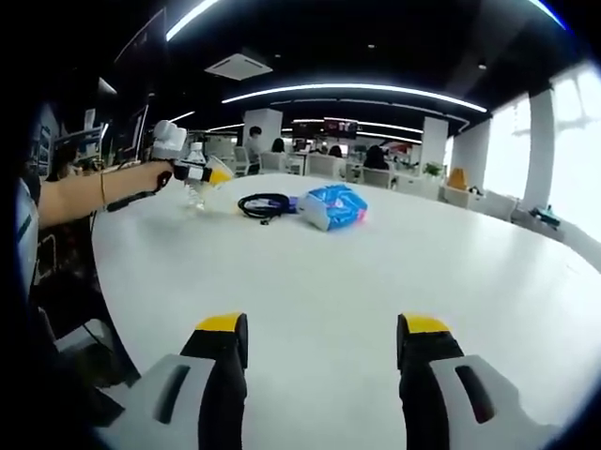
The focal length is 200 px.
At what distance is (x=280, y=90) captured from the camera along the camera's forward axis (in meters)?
3.94

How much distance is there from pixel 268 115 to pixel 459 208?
17.707 ft

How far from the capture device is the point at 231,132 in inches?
197.73

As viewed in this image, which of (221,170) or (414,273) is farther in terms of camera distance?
(221,170)

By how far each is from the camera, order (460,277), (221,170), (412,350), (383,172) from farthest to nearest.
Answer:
(383,172) → (221,170) → (460,277) → (412,350)

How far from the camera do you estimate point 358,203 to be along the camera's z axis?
461mm

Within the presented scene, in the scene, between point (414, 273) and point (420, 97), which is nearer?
point (414, 273)

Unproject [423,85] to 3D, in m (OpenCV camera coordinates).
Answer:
(2.287, -3.066, 3.012)

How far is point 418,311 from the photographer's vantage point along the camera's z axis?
19.8cm

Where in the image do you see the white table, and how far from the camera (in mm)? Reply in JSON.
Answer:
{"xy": [311, 272], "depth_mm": 267}

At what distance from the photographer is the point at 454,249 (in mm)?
369

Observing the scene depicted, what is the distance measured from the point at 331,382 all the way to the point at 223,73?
466.1 centimetres

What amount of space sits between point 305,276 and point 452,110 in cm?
569.6

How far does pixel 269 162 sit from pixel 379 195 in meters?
3.42

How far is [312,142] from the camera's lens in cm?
483.3

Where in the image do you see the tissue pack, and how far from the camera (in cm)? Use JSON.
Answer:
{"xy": [333, 206], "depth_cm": 42.1}

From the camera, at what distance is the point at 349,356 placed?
144 millimetres

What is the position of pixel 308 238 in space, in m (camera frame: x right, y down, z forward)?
(-0.018, 0.021, 0.369)

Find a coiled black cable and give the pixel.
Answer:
[266,205]

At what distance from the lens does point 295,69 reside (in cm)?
330.1
